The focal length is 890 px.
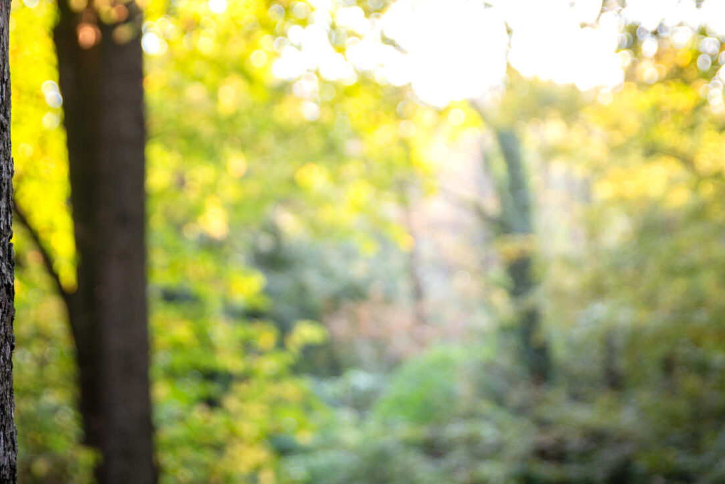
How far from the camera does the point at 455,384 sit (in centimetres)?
1897

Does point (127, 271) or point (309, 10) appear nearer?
point (127, 271)

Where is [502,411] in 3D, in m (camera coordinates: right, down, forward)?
(2.52, 3.07, 16.64)

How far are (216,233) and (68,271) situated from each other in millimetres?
1970

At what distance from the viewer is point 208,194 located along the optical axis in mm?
8991

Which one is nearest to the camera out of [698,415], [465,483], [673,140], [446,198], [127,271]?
[127,271]

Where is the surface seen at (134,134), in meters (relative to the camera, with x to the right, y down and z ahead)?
(-1.44, -0.68, 5.52)

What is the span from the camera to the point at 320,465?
16.6 meters

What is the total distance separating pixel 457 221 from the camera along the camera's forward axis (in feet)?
104

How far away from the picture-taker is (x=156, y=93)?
340 inches

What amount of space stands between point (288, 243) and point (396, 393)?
4.67m

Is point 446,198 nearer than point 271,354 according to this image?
No

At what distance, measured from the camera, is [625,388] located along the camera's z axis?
1554 centimetres

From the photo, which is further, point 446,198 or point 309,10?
point 446,198

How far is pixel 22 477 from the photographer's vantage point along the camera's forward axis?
5.77 m

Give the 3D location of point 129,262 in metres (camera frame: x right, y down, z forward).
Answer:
(-1.45, 0.13, 5.46)

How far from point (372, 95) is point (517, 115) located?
318 inches

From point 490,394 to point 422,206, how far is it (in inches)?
521

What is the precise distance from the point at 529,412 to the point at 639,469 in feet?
8.49

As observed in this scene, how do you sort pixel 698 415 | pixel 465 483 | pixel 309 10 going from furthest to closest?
pixel 465 483 → pixel 698 415 → pixel 309 10

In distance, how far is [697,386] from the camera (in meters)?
12.8

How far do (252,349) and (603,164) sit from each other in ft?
21.6

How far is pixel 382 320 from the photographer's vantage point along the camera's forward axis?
77.8 feet
